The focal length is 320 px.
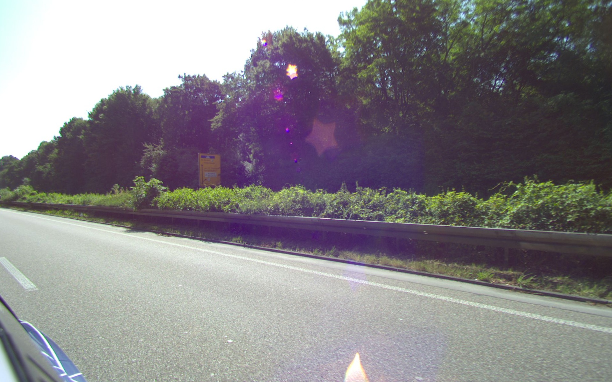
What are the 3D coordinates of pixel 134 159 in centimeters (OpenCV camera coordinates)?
(-3098, -561, 5904)

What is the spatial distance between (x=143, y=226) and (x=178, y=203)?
7.30ft

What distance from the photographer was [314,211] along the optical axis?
8.58 metres

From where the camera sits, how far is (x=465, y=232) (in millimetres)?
5622

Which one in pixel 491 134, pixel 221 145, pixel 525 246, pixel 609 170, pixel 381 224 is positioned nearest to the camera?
pixel 525 246

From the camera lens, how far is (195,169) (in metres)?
45.0

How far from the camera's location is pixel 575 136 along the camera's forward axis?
18.3 m

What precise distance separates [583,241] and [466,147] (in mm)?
18652

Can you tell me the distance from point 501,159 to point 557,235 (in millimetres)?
17408

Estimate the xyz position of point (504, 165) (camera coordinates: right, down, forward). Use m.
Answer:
(12.51, -1.44, 19.55)

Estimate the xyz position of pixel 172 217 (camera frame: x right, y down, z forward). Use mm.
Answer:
(-5070, 1064, 12538)

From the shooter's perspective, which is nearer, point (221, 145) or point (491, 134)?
point (491, 134)

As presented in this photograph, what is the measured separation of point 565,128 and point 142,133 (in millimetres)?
68017

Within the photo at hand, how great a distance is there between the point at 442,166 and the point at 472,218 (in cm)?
1755

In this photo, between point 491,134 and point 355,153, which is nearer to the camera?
point 491,134

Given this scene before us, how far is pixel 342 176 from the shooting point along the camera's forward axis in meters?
28.1

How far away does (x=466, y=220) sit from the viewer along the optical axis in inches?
240

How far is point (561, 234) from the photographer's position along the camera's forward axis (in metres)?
4.73

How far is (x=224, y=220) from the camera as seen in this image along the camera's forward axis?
1032 centimetres

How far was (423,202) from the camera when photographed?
700cm

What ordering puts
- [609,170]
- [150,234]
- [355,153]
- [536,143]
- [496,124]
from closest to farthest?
[150,234] → [609,170] → [536,143] → [496,124] → [355,153]

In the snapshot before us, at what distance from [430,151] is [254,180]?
21653mm

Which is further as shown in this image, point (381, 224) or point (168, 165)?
point (168, 165)
